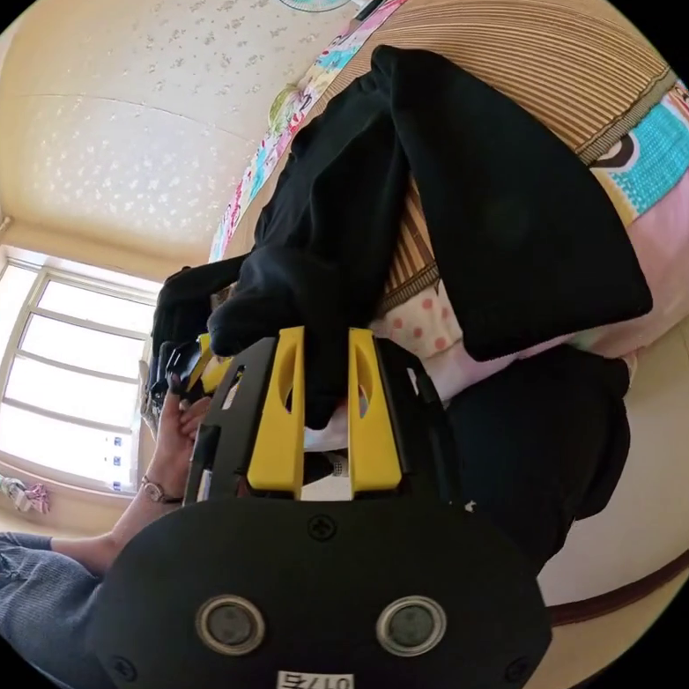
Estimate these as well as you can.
When you look at this picture and think about how far things are from the camera, which would you say is nearer, point (121, 437) or point (191, 315)?
A. point (191, 315) B. point (121, 437)
-> A
how about point (247, 190), is it farther than 480 mm from the camera
A. No B. Yes
-> B
Estimate the distance between the camera and point (147, 174).
A. 1961 mm B. 1112 mm C. 631 mm D. 358 mm
-> B
Which has more distance from the camera: point (168, 266) or point (189, 323)?
A. point (168, 266) B. point (189, 323)
-> A
what's the real distance point (191, 315) to point (121, 437)
A. 1603 mm B. 2633 mm
-> A
Let me know the depth of point (188, 135).
A. 986 mm B. 662 mm
-> A
For the log: distance between point (147, 174) and point (189, 323)?
A. 1570 mm B. 3440 mm
-> A
